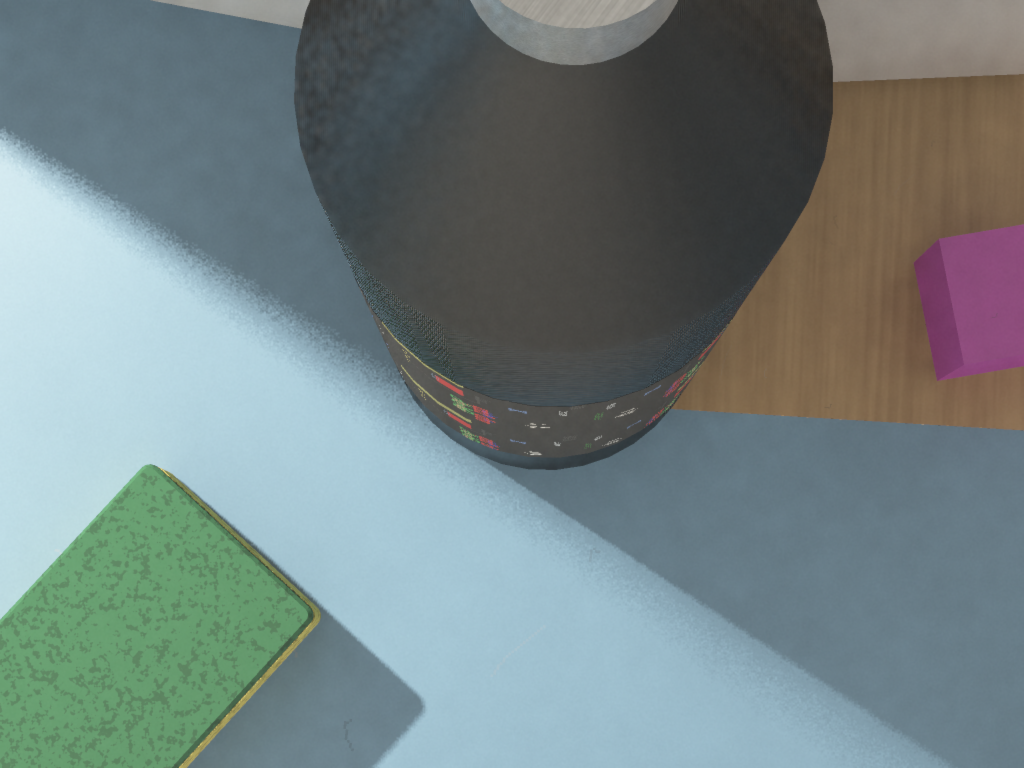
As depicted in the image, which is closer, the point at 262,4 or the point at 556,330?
the point at 556,330

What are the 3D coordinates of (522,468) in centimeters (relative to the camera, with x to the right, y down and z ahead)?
(0.3, 2.3, 54.9)

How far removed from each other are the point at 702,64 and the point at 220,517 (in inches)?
11.85

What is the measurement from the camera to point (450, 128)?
11.18 inches

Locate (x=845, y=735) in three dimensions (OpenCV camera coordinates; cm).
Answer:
(9.1, 9.6, 54.0)

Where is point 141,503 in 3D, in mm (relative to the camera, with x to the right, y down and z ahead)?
(-97, 31, 522)

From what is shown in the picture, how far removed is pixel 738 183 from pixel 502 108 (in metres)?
0.045

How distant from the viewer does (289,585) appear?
0.531 m

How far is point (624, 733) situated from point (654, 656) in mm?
22

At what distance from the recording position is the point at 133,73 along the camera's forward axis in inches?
22.18

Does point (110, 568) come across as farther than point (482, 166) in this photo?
Yes

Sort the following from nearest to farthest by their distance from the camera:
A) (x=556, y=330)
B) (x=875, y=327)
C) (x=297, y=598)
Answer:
(x=556, y=330), (x=297, y=598), (x=875, y=327)

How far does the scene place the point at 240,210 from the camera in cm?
55.8

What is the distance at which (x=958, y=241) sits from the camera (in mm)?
522

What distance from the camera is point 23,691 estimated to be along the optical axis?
20.32 inches

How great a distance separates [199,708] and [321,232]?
0.448 ft

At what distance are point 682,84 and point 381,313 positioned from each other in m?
0.115

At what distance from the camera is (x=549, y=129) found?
10.84 inches

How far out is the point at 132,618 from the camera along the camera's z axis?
0.518 metres

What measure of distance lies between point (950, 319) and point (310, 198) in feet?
0.589

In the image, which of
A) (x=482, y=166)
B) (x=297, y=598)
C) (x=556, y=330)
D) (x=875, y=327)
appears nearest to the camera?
(x=482, y=166)

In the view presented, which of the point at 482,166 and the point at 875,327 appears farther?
the point at 875,327

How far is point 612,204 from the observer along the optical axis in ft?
0.948
